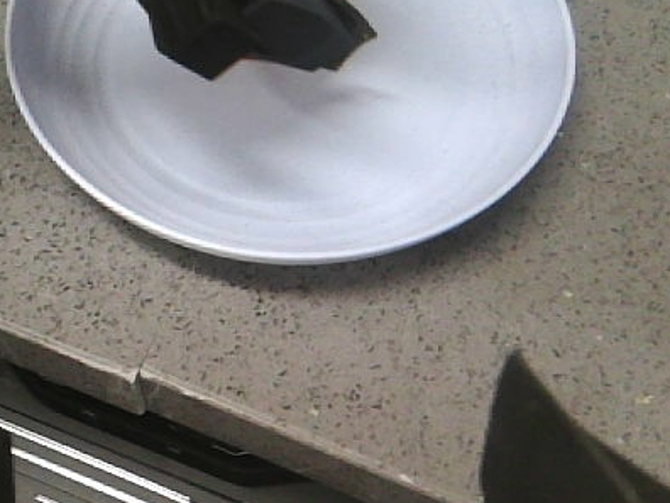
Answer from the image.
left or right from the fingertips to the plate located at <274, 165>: Right.
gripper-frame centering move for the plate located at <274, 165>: 15 millimetres right, then 21 millimetres down.
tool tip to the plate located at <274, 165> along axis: 224 millimetres.
